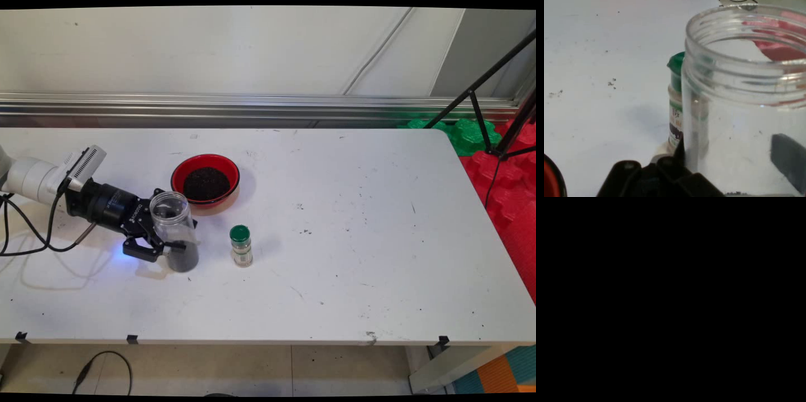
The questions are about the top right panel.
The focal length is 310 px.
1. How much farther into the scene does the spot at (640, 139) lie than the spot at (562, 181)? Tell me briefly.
It's 0.116 m deeper.
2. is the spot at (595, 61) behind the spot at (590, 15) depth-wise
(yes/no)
No
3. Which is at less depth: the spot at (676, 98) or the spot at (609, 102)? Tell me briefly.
The spot at (676, 98), I think.
